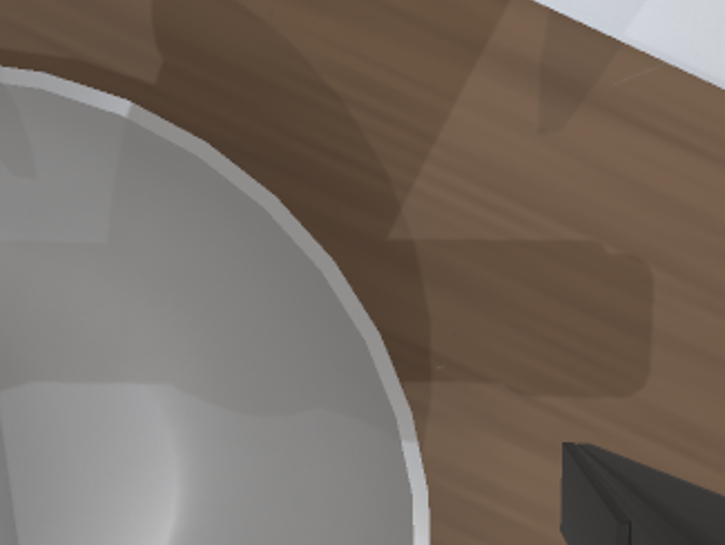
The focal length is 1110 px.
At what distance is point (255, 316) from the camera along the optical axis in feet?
0.743

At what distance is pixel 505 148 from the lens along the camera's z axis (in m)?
0.235

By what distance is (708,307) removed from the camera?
24.2 cm

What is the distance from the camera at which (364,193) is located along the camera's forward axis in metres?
0.236

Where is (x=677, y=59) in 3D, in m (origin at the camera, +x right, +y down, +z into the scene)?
(0.066, -0.045, 0.234)

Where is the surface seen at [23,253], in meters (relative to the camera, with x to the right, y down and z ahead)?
(-0.072, -0.004, 0.233)

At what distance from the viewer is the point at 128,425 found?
0.792 feet

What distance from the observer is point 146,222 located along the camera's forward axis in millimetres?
223

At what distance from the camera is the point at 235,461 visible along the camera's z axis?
24.2cm

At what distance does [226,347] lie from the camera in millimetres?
234
